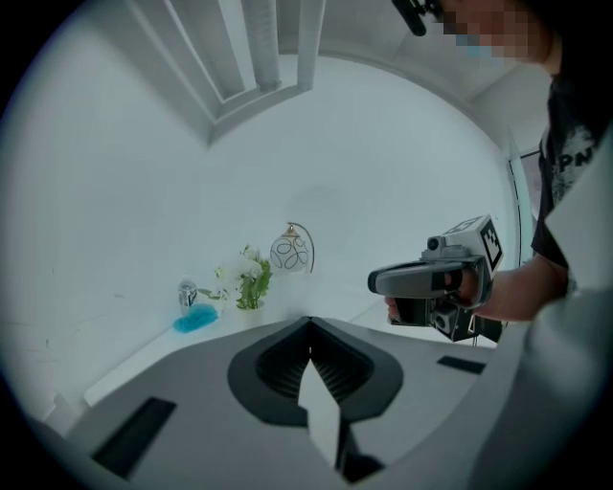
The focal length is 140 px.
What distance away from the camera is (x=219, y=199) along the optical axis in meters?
0.586

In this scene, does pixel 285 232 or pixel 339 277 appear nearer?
pixel 285 232

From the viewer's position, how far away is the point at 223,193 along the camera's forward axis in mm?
587

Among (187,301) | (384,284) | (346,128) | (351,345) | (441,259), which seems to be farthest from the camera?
(346,128)

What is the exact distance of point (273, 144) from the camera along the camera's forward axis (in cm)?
59.7

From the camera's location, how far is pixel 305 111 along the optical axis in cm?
60.2

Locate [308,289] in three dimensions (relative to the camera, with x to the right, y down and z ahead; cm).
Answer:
(0.7, 18.9, 60.0)

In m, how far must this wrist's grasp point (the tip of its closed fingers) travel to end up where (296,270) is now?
0.346

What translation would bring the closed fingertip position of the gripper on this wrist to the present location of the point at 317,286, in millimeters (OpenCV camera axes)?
(36, 128, 505)

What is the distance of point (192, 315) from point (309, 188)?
2.324ft

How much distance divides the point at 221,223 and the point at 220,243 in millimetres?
90

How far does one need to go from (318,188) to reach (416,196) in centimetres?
53.6

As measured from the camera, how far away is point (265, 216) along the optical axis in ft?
1.974

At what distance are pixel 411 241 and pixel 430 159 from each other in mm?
561

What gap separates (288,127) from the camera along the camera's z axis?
1.966 feet

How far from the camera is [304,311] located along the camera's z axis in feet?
1.904

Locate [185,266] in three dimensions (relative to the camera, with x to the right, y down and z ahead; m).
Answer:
(-0.526, 0.092, 0.512)

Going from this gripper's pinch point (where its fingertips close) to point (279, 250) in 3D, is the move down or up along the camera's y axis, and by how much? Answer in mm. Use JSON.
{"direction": "up", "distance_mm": 38}

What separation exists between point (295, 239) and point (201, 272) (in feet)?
1.588

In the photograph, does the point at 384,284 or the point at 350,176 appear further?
the point at 350,176

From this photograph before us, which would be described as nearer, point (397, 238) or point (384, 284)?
point (384, 284)

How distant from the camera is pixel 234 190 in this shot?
590 mm

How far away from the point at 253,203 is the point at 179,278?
1.456 feet

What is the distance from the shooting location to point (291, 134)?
601mm

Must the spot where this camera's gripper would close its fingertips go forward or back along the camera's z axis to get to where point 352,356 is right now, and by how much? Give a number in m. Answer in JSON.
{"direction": "back", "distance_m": 0.051}

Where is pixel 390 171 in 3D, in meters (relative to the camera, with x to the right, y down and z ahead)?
(0.425, -0.378, 0.635)

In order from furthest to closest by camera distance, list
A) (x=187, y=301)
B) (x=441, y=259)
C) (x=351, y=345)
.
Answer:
(x=187, y=301) → (x=441, y=259) → (x=351, y=345)
